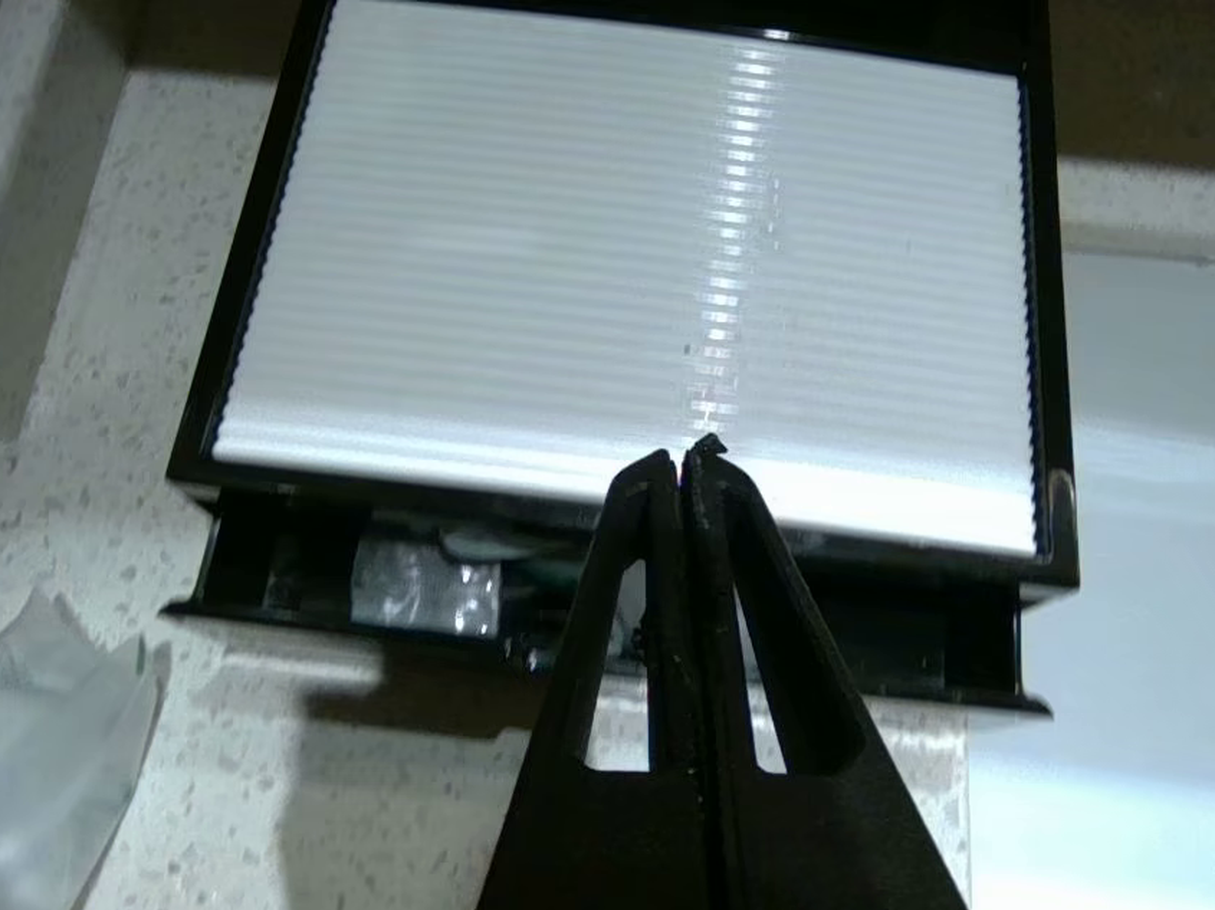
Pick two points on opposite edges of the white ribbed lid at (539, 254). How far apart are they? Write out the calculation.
True span ≈ 19.6 cm
Edge pixels: (275, 223), (1025, 311)
Apparent span = √((1025 − 275)² + (311 − 223)²) = 755 px
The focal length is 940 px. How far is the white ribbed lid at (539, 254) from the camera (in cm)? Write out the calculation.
Depth = focal length × true span ÷ apparent span = 940 × 19.6 ÷ 755 = 24.4 cm
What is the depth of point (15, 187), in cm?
28.2
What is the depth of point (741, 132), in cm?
25.5
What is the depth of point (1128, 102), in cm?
34.5
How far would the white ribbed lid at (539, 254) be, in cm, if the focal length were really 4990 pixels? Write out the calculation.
Depth = focal length × true span ÷ apparent span = 4990 × 19.6 ÷ 755 = 129.5 cm
